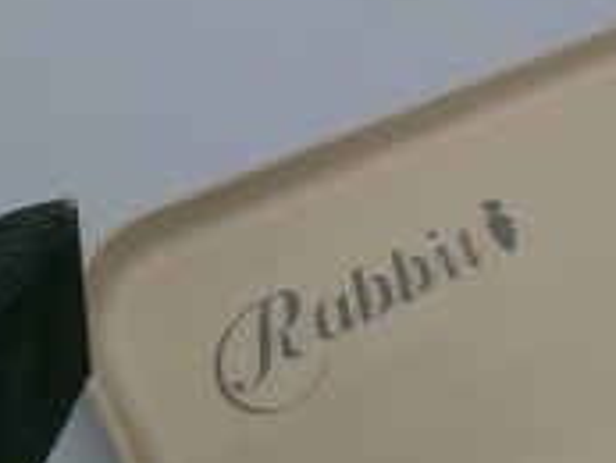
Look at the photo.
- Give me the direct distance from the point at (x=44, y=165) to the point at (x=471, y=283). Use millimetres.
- 141 mm.
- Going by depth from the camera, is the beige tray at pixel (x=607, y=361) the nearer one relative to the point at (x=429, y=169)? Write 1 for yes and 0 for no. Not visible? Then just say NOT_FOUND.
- 1.
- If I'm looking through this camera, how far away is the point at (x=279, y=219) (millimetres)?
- 236 mm.
